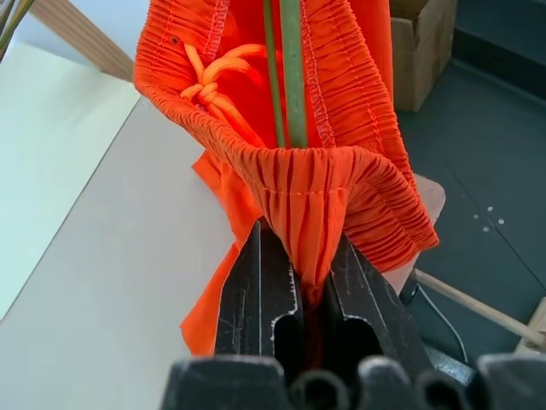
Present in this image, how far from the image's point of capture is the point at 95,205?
45.0cm

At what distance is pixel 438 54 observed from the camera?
99.8 cm

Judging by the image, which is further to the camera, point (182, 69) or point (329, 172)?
point (182, 69)

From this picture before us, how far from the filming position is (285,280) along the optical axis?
0.063m

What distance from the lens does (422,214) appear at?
98 millimetres

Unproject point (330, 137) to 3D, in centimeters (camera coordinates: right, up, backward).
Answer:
(2.0, 2.1, -10.6)

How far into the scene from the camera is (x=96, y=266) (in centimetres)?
40.9

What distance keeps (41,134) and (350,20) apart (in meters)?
0.623

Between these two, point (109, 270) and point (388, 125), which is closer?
point (388, 125)

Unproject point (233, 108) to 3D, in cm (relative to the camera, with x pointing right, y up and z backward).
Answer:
(-1.2, 3.2, -11.2)

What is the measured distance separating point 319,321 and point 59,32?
54.0 centimetres

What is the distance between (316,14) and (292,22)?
3.6 centimetres

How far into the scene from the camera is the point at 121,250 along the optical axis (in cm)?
40.1

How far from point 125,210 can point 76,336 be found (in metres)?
0.154

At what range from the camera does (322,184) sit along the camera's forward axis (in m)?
0.062

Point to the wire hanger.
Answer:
[292,69]

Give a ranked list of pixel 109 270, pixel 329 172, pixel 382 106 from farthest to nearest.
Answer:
1. pixel 109 270
2. pixel 382 106
3. pixel 329 172

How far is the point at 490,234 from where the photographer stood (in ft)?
3.177
